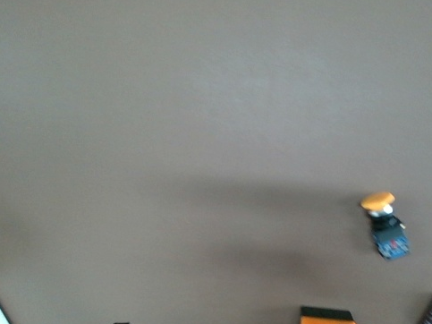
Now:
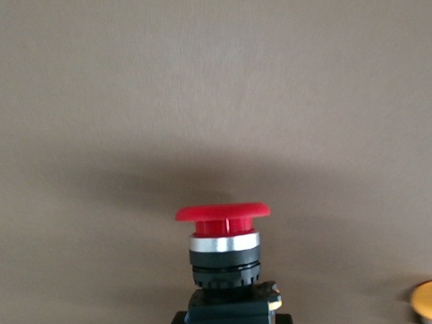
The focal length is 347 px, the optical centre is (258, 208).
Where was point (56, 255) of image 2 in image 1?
[194, 198]
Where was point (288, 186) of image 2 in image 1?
[293, 155]
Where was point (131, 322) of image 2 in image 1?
[228, 227]
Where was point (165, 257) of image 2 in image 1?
[241, 194]
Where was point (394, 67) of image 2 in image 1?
[335, 93]
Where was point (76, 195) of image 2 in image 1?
[201, 170]
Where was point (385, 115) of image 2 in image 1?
[334, 115]
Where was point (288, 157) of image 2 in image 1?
[291, 141]
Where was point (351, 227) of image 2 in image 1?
[326, 171]
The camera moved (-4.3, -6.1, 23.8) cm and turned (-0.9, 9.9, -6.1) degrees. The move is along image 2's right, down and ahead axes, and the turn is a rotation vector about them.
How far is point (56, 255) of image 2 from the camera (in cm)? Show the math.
Same point in image 1: (194, 198)
Lens distortion: small
Without the rotation = (194, 198) rotated by (0.9, -9.9, 6.1) degrees = (131, 182)
Parallax in x = 131 - 56 = 75 px
Pixels from centre = 131 - 258 = -127 px
Depth = (focal length * move right - pixels from centre * move ahead) / parallax = (347 * (-4.3) - (-127) * 23.8) / 75 = (-1492.1 - (-3022.6)) / 75 = 1530.5 / 75 = 20.4 cm
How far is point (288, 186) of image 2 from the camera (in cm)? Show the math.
Same point in image 1: (293, 155)
Lens distortion: small
Without the rotation = (293, 155) rotated by (0.9, -9.9, 6.1) degrees = (239, 150)
Parallax in x = 239 - 288 = -49 px
Pixels from centre = 239 - 258 = -19 px
Depth = (focal length * move right - pixels from centre * move ahead) / parallax = (347 * (-4.3) - (-19) * 23.8) / (-49) = (-1492.1 - (-452.2)) / (-49) = -1039.9 / (-49) = 21.2 cm
